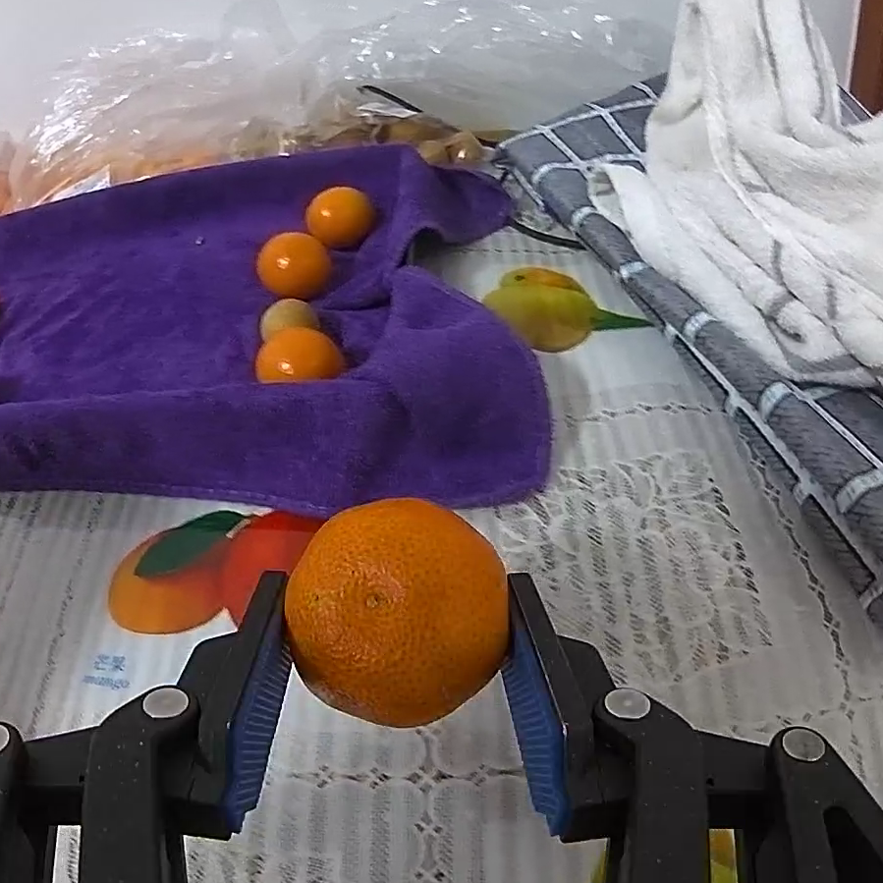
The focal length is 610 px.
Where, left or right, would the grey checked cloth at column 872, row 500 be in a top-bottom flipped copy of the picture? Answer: right
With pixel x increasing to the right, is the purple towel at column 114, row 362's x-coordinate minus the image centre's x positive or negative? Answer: negative
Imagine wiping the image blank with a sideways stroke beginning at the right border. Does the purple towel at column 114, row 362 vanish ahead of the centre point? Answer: no
